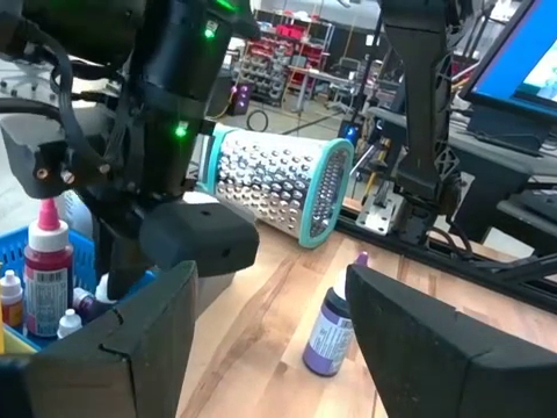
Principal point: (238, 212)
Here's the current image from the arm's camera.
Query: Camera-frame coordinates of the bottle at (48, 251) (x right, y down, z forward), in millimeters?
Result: (-139, 28, 273)
